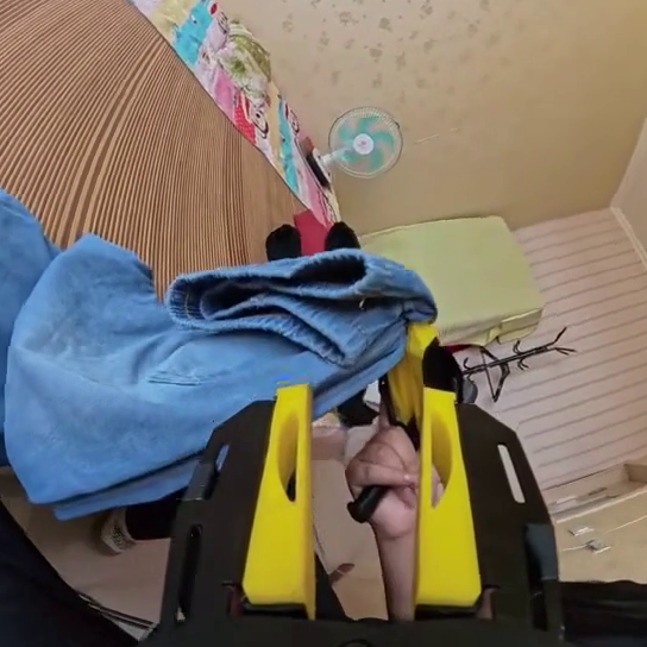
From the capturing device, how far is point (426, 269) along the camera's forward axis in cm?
252.3

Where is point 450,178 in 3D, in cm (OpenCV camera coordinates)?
(88.5, -109.9, 229.6)

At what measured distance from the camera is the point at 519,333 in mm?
2522

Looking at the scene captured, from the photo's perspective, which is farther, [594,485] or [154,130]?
[594,485]

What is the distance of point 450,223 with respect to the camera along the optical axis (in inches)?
104.21

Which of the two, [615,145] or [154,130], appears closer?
[154,130]

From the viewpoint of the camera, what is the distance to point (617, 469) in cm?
192.9

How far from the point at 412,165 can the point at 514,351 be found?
1635 millimetres

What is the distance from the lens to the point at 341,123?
160.3 cm

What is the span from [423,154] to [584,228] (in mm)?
1916

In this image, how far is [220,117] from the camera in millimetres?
826

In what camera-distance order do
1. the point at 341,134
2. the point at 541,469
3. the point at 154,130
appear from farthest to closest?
the point at 541,469, the point at 341,134, the point at 154,130

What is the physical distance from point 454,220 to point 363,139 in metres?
1.368

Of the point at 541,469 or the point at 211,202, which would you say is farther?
the point at 541,469

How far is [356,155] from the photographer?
5.449 feet

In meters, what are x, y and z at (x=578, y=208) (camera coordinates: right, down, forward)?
(2.382, -1.254, 2.623)

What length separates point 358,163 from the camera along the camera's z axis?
1682 mm

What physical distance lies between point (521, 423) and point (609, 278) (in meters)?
1.656

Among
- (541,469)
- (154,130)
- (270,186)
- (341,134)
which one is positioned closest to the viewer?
(154,130)

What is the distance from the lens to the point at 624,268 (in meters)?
2.390

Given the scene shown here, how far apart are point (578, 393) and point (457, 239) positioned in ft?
5.429

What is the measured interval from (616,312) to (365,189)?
7.981 feet

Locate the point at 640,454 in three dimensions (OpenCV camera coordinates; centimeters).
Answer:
(269.2, 98.0, 187.8)
